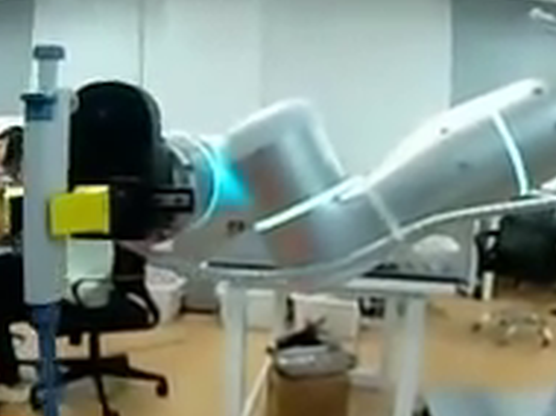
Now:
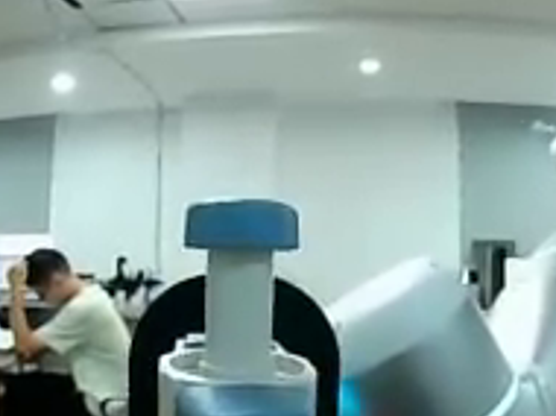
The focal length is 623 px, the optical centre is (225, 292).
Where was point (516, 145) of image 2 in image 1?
[512, 35]
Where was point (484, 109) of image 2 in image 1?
out of view
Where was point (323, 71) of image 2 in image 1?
out of view
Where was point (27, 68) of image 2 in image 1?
out of view
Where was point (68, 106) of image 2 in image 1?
out of view
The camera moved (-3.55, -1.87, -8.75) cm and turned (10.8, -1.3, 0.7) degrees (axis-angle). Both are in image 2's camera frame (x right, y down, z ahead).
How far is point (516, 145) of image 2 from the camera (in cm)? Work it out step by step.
Same point in image 1: (512, 35)
Lens distortion: too large to triangulate
Estimated depth ~ 494.5 cm
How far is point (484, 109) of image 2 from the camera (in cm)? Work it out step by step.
Same point in image 1: out of view, so can't triangulate
Estimated depth ~ 498.2 cm
